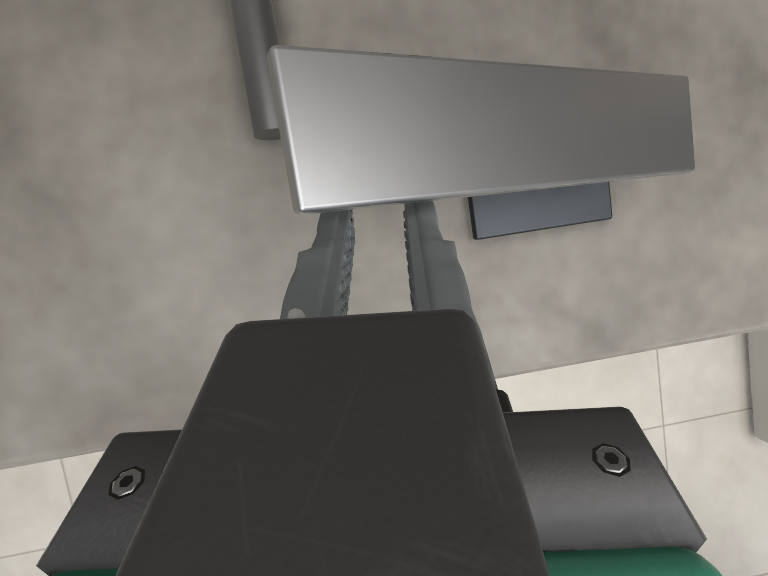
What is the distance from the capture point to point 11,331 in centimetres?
26.9

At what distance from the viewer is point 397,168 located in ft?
0.464

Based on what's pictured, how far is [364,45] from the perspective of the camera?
27.4 centimetres

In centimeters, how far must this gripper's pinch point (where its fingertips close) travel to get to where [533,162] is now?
6.7

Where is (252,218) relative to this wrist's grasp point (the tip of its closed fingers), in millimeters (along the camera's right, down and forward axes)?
(-85, -18, 111)

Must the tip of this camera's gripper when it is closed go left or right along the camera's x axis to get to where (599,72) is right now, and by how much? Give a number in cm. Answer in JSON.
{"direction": "right", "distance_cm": 9.8}

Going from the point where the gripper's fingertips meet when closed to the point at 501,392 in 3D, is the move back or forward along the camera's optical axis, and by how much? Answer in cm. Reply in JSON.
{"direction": "back", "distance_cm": 8.8}

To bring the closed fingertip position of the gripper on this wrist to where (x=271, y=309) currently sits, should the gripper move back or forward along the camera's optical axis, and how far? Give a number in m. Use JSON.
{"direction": "forward", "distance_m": 0.117}

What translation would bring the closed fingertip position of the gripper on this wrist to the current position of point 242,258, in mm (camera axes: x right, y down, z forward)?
(-93, 8, 112)

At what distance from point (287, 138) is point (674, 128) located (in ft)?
0.661

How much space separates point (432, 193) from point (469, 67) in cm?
5.0

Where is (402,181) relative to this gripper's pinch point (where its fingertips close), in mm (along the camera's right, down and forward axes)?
(8, -8, -24)

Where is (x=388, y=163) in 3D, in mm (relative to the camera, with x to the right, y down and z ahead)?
(2, -42, 140)

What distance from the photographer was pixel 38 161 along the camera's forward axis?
0.858 feet

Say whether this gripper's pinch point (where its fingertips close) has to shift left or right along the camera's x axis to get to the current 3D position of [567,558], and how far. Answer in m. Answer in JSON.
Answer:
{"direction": "right", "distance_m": 0.023}

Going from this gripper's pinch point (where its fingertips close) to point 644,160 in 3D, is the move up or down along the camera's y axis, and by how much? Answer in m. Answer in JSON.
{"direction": "up", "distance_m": 0.034}

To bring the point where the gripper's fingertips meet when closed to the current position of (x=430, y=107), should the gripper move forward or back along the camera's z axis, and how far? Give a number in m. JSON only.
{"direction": "back", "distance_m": 0.019}

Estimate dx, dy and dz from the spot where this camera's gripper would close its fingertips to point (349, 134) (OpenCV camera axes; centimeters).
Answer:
(-0.9, -2.1, -3.3)

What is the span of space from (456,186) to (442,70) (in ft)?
0.135

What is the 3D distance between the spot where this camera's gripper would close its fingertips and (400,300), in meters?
0.131
